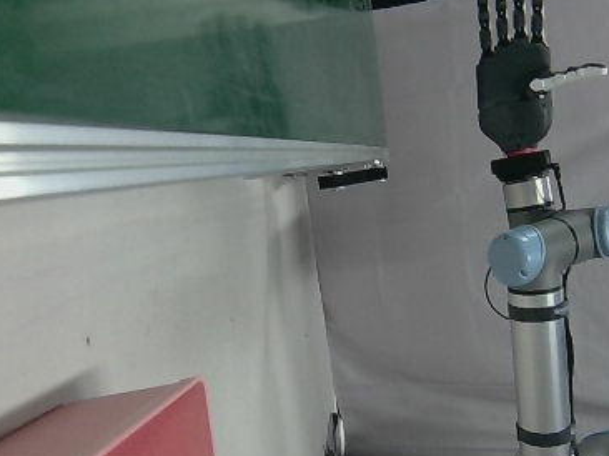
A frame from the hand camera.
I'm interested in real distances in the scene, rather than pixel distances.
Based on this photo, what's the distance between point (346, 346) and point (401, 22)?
655 mm
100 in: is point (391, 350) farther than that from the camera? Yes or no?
no
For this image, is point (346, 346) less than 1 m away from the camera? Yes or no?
no
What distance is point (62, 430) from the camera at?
475 mm
